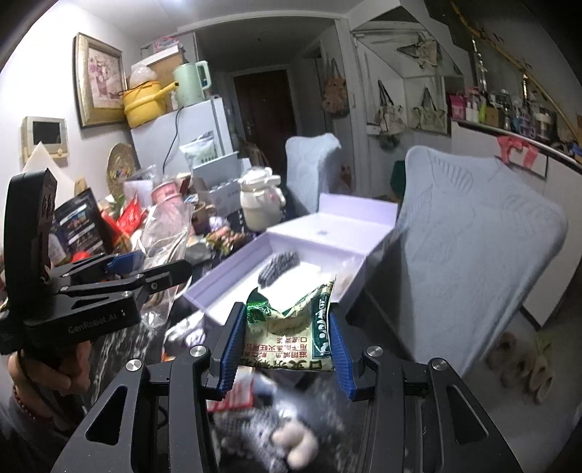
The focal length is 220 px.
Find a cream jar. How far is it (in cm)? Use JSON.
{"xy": [260, 207], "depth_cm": 54.4}
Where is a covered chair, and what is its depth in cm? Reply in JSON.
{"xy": [473, 255], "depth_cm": 34.1}
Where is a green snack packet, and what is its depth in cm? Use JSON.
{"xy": [291, 328], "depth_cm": 10.9}
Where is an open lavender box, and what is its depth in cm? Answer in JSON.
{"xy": [349, 233], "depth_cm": 44.9}
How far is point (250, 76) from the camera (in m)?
2.923
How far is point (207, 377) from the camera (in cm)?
6.5
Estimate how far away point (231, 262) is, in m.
0.415
